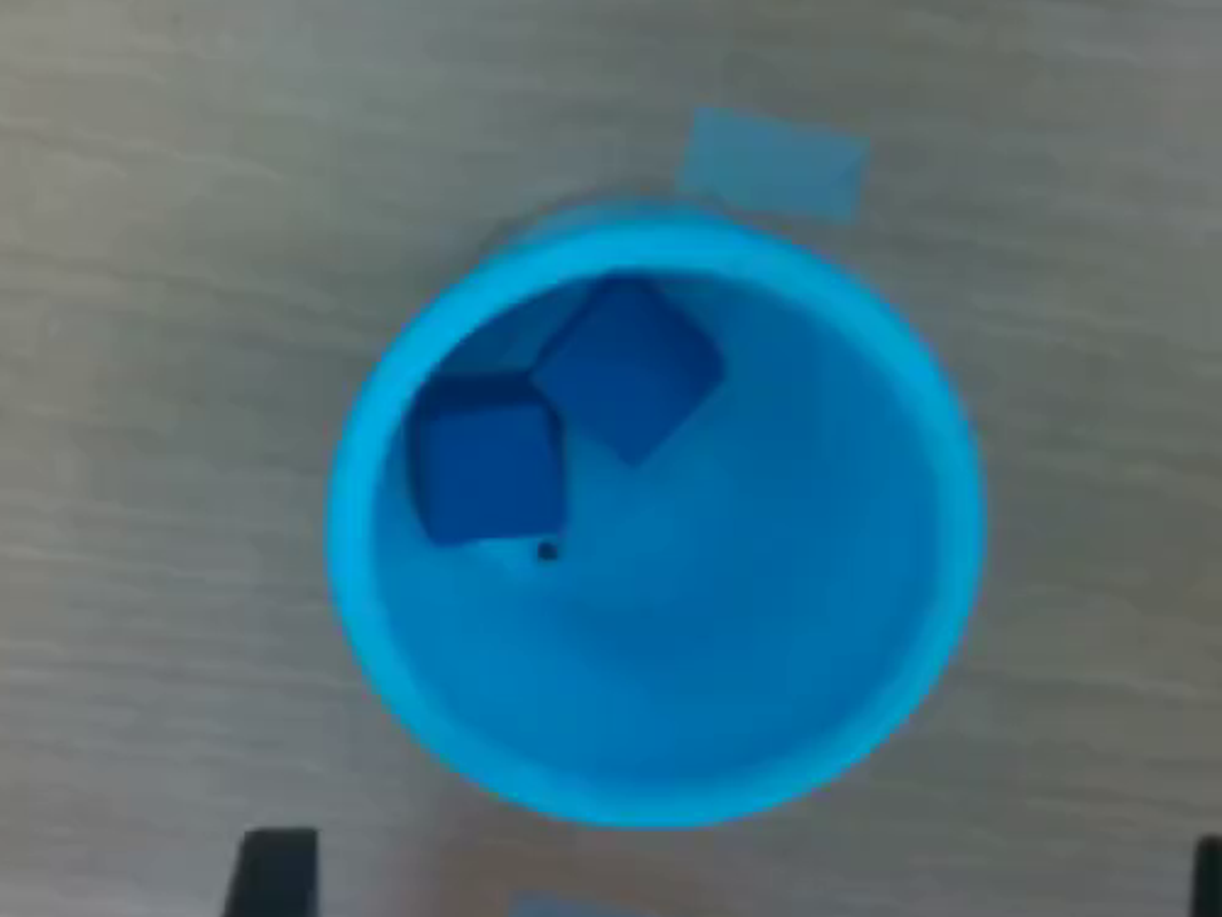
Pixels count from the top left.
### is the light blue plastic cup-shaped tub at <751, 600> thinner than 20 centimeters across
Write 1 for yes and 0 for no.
1

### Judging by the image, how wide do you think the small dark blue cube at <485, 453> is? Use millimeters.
I'd estimate 29 millimeters.

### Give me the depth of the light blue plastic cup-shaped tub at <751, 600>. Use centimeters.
I'd estimate 28.8 centimeters.

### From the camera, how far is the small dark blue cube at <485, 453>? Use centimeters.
Depth: 27.5 centimeters.

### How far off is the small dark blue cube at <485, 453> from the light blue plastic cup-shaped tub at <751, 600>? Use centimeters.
Approximately 6.1 centimeters.

